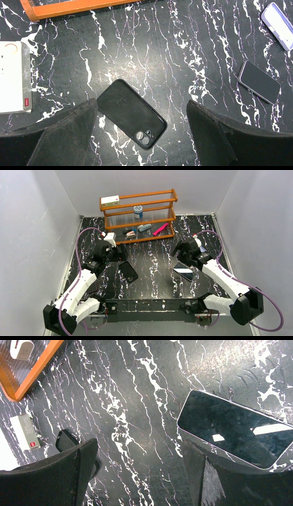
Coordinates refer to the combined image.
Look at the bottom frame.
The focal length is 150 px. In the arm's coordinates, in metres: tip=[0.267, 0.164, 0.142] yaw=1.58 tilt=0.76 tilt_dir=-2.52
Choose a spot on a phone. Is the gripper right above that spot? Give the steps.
Phone: pixel (235, 428)
Going straight down, the gripper lands at: (177, 416)
Error right in the image ≈ 0.088 m
Error up in the image ≈ -0.008 m
Image right, in the arm's axes = (cos(yaw), sin(yaw)) = (cos(1.58), sin(1.58)) = (-0.009, 1.000)
Image up, in the arm's axes = (-sin(yaw), cos(yaw)) = (-1.000, -0.009)
Move = error right × image right + error up × image up = 0.088 × (-0.009, 1.000) + (-0.008) × (-1.000, -0.009) = (0.007, 0.088) m
New position = tip + move = (0.267, 0.164) + (0.007, 0.088) = (0.274, 0.252) m
Distance to move = √(0.007² + 0.088²) = 0.088 m
Lined up (within 0.02 m)? 0.088 ≥ 0.02, so no
